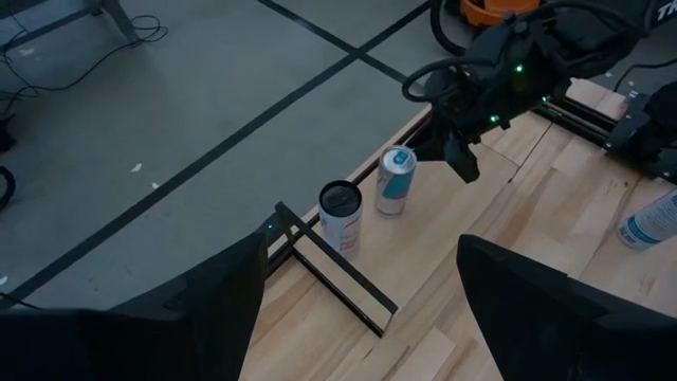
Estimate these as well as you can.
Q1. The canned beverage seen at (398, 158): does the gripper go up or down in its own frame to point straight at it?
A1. Move down.

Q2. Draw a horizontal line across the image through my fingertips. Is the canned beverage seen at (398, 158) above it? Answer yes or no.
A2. Yes.

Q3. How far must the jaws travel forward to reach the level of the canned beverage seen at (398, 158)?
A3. Still 15.1 inches.

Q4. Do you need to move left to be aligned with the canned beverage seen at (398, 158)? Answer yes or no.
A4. No.

